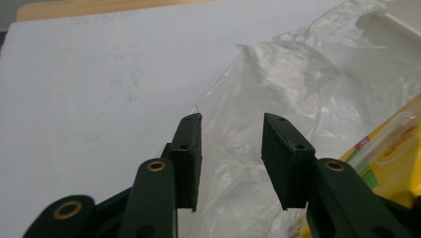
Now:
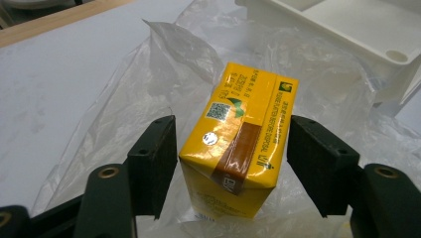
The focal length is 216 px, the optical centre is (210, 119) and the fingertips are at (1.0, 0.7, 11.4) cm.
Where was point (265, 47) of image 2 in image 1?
[393, 79]
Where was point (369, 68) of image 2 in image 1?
out of view
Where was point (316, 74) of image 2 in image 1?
out of view
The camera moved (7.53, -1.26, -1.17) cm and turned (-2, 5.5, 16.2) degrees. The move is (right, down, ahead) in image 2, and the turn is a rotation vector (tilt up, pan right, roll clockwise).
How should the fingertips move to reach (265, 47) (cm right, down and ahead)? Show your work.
Match in image 1: (393, 79)
Lens distortion: small
Without the rotation = (393, 79) rotated by (2, -5.5, -16.2) degrees = (344, 30)
Parallax in x = 344 - 265 = 79 px
Pixels from centre = 344 - 210 = 134 px
Depth = (focal length × move right - pixels from centre × move ahead) / parallax = (216 × 7.53 - 134 × (-1.17)) / 79 = (1626.48 - (-156.78)) / 79 = 1783.26 / 79 = 22.6 cm
Right of the camera = (x - centre x) × depth / focal length = (265 - 210) × 22.6 / 216 = 5.8 cm
Down from the camera = (y - centre y) × depth / focal length = (47 - 119) × 22.6 / 216 = -7.5 cm
Offset = (right, down, depth) - fingertips = (5.8, -7.5, 22.6) - (1.0, 0.7, 11.4) = (4.8, -8.2, 11.2) cm
If I closed now, would that point be between the fingertips? no
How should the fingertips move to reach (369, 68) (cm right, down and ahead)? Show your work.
Match in image 1: out of view, so can't triangulate
Depth ≈ 17.9 cm
Right of the camera = (x - centre x) × depth / focal length = (369 - 210) × 17.9 / 216 = 13.2 cm
Down from the camera = (y - centre y) × depth / focal length = (68 - 119) × 17.9 / 216 = -4.2 cm
Offset = (right, down, depth) - fingertips = (13.2, -4.2, 17.9) - (1.0, 0.7, 11.4) = (12.2, -4.9, 6.5) cm
If I closed now, would that point be between the fingertips? no
